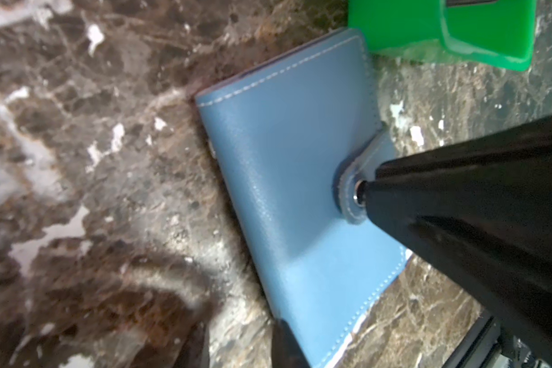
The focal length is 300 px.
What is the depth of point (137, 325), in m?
0.092
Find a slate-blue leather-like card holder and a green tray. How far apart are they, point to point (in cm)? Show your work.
Slate-blue leather-like card holder: pixel (289, 119), depth ≈ 9.7 cm
Green tray: pixel (404, 18), depth ≈ 10.5 cm
Difference in the image plane ≈ 5.4 cm
Depth difference = 10.5 − 9.7 = 0.8 cm
Distance = √(difference in the image plane² + depth difference²) = √(5.4² + 0.8²) = 5.5 cm
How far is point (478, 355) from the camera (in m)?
0.244
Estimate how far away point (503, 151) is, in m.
0.078
